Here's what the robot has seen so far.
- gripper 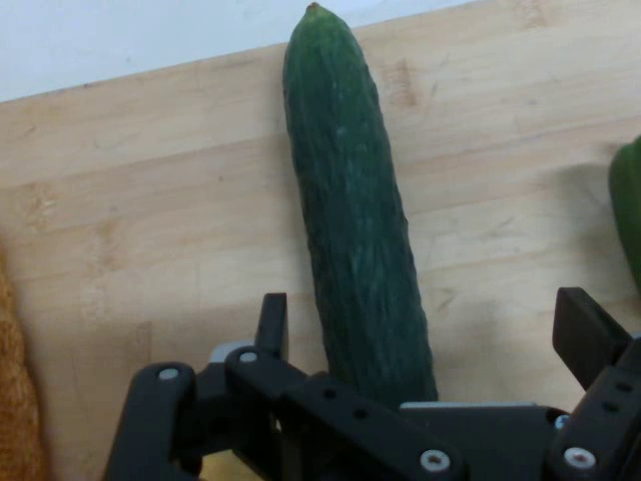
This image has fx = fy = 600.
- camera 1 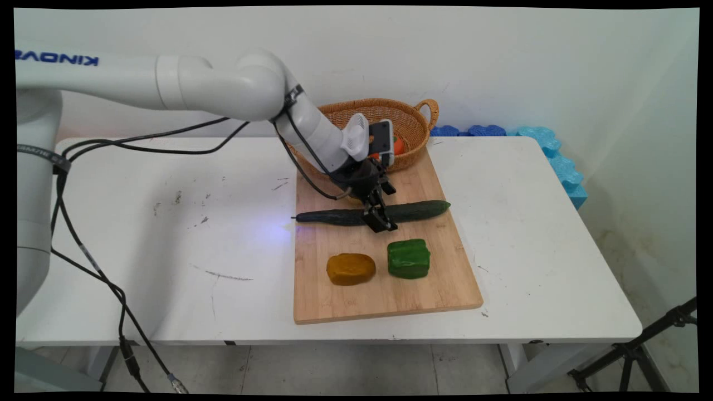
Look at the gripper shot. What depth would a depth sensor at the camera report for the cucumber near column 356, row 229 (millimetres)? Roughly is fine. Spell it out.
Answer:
Two hundred millimetres
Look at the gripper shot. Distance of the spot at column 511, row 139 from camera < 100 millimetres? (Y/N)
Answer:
N
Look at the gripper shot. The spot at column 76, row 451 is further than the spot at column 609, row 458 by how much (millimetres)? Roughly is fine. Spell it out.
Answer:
One hundred thirty-two millimetres
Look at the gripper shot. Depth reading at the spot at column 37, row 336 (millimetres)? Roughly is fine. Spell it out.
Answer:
Two hundred forty millimetres
